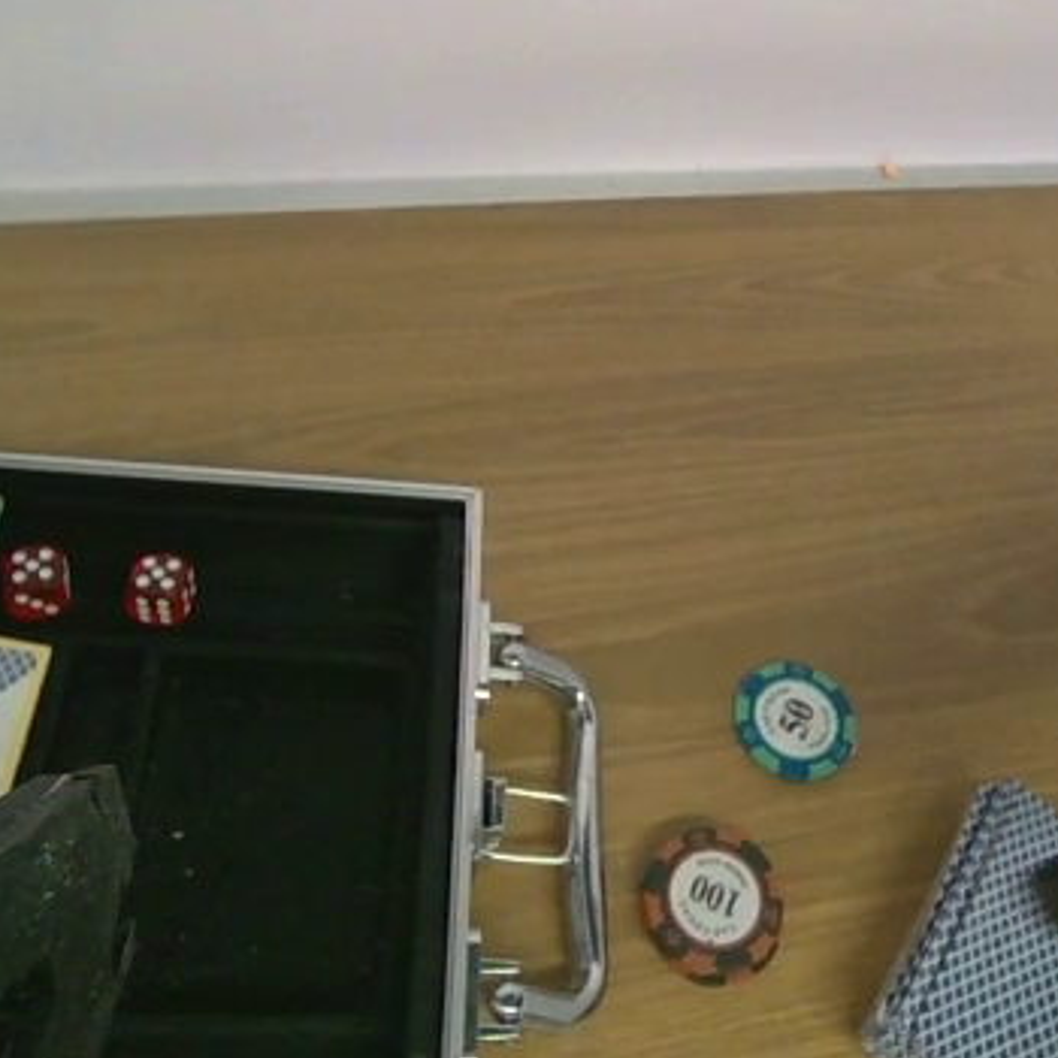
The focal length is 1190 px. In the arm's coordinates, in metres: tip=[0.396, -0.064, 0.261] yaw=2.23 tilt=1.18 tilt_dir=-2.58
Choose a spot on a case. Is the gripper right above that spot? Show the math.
Case: pixel (473, 739)
Spot straight below the gripper: below the picture
Gap right in the picture ≈ -0.009 m
Gap up in the picture ≈ 0.111 m
Picture right, in the arm's axes = (cos(yaw), sin(yaw)) = (cos(2.23), sin(2.23)) = (-0.612, 0.790)
Picture up, in the arm's axes = (-sin(yaw), cos(yaw)) = (-0.790, -0.612)
Move = gap right · picture right + gap up · picture up = -0.009 · (-0.612, 0.790) + 0.111 · (-0.790, -0.612) = (-0.082, -0.075) m
Goal = tip + move = (0.396, -0.064) + (-0.082, -0.075) = (0.314, -0.139) m
Distance to move = √((-0.082)² + (-0.075)²) = 0.111 m
Lined up (within 0.02 m)? 0.111 ≥ 0.02, so no
